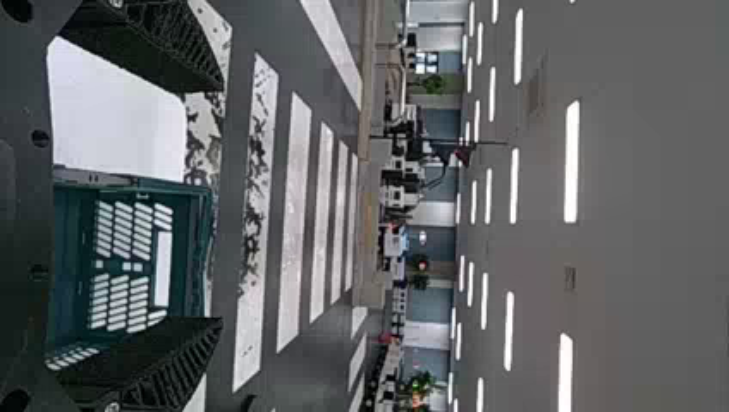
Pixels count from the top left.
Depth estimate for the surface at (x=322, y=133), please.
Looks like 419.9 centimeters.
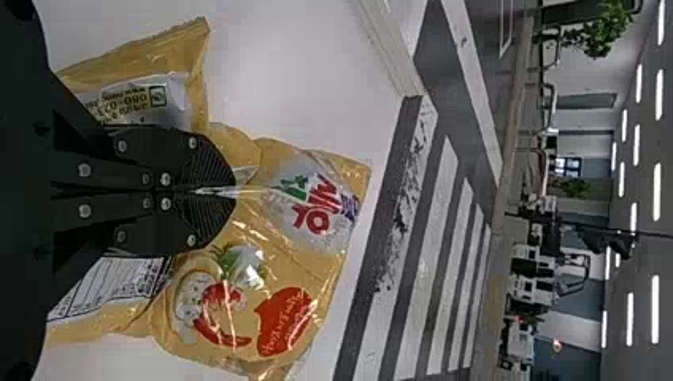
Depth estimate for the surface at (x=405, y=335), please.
Looks like 291.6 centimeters.
